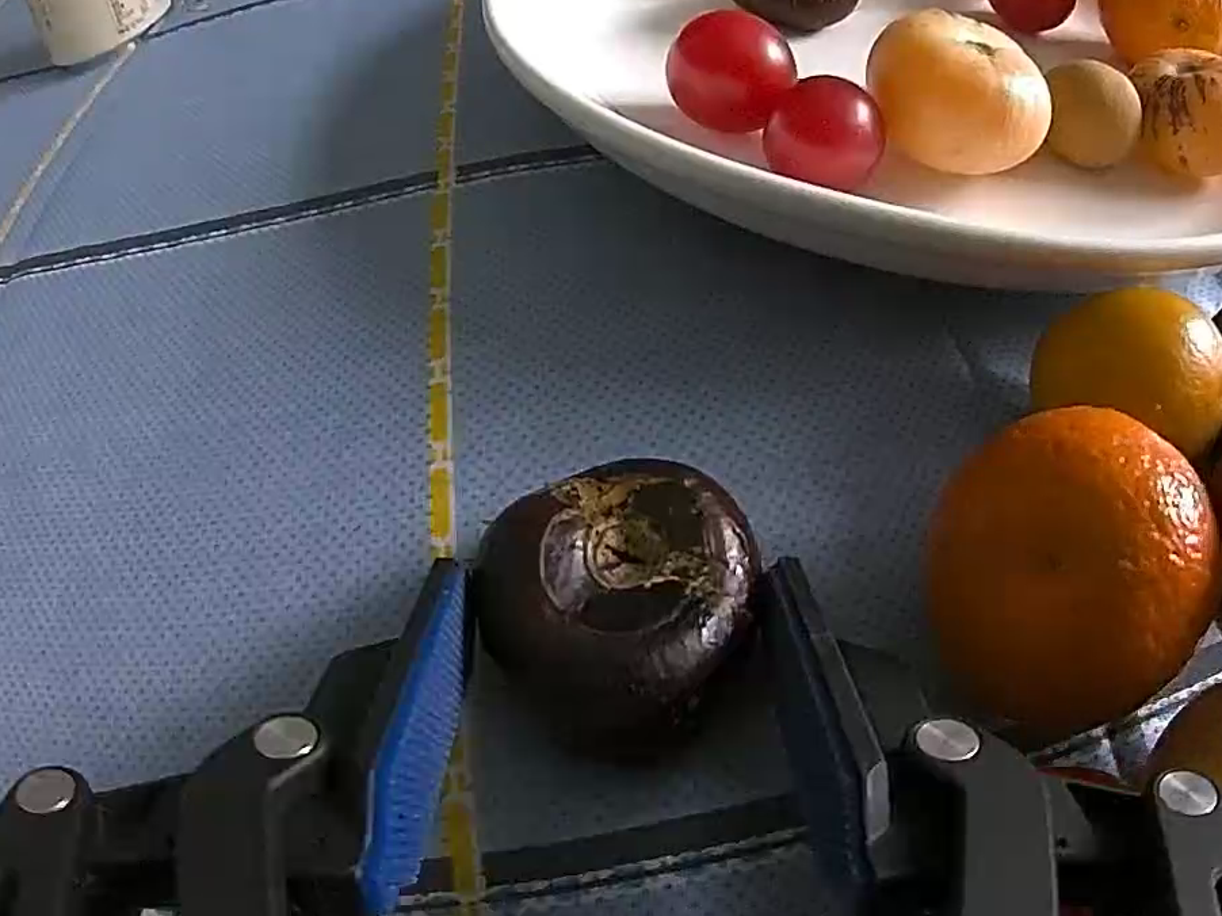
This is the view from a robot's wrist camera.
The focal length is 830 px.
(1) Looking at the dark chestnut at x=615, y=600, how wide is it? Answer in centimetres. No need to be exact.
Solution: The dark chestnut at x=615, y=600: about 4 cm.
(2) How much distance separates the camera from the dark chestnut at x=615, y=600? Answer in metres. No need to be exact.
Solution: 0.11 m.
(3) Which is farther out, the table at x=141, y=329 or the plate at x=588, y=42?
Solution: the plate
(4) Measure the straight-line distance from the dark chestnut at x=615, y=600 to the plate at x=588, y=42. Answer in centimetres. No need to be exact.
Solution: They're about 17 cm apart.
